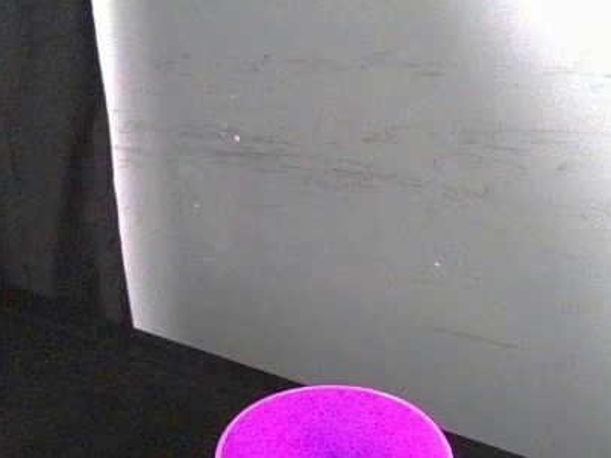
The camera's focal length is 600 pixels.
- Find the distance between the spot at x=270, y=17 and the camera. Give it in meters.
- approximately 0.823m
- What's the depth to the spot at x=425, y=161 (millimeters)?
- approximately 752mm
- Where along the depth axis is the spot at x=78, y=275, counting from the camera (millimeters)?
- approximately 957mm
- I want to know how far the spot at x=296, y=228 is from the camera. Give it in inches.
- approximately 34.4in
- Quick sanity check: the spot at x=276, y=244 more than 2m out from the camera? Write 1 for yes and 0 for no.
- 0
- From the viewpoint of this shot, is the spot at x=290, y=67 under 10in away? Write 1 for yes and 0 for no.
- 0
